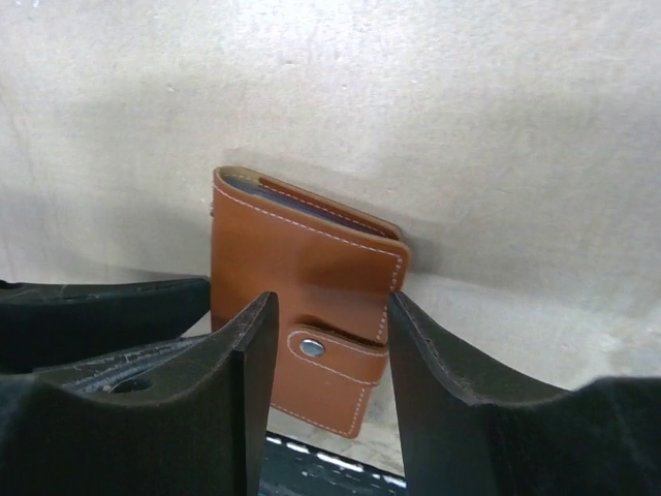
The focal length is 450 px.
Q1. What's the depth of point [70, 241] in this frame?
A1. Roughly 0.241 m.

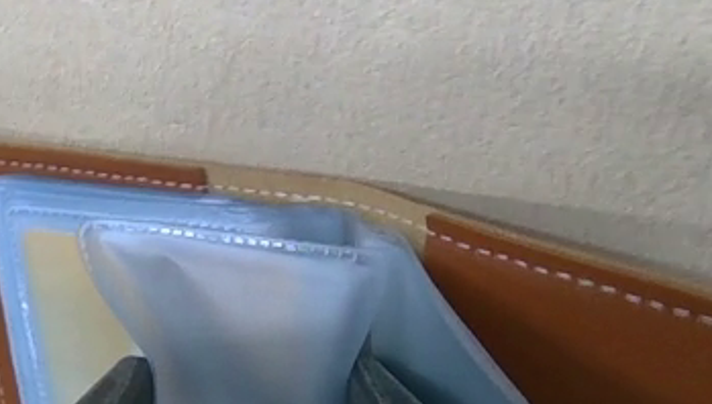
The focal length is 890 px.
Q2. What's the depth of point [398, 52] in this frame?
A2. Roughly 0.133 m.

